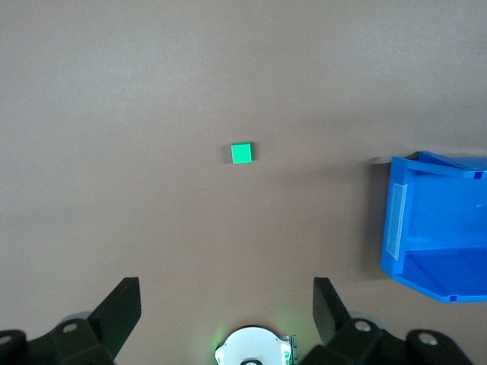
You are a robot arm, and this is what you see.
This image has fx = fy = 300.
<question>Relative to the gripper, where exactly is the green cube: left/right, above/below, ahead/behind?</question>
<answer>0.0 cm right, 9.7 cm up, 38.2 cm forward</answer>
